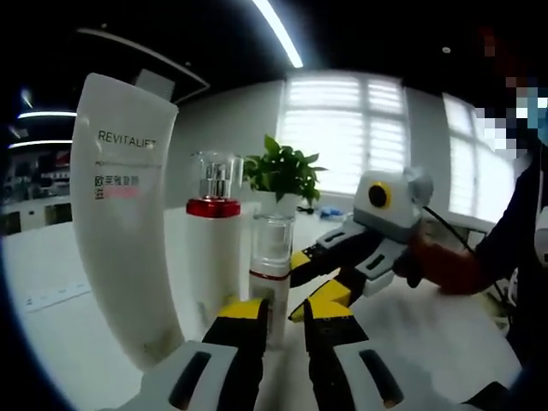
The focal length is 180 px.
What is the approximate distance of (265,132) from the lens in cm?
233.5

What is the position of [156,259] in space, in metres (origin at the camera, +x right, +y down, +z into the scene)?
(-0.061, 0.021, 0.071)

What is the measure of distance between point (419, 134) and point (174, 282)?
2671 millimetres

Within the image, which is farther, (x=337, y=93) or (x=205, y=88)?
(x=205, y=88)

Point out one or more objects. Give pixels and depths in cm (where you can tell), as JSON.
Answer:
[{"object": "tall white tube", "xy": [124, 214]}, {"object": "small white bottle", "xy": [271, 270], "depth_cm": 12.0}, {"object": "white table", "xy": [428, 334]}, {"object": "red-collared pump bottle", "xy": [214, 257], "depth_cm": 12.7}, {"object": "potted green plant", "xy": [287, 175], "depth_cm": 72.3}]

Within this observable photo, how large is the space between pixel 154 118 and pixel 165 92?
10.043ft

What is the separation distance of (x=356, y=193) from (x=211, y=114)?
3.222 metres

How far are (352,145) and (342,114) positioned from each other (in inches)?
17.78

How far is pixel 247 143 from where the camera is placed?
2435 mm

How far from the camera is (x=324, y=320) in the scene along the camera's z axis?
3.23 inches

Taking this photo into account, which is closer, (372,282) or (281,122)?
(372,282)

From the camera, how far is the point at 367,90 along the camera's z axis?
183.7 cm

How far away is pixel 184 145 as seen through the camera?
2.823 metres

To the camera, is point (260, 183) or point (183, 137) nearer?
point (260, 183)

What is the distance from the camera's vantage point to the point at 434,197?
1.681 m

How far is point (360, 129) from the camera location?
1968 mm

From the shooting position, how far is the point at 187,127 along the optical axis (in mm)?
2787

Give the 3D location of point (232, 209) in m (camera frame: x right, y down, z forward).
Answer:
(-0.037, -0.005, 0.132)
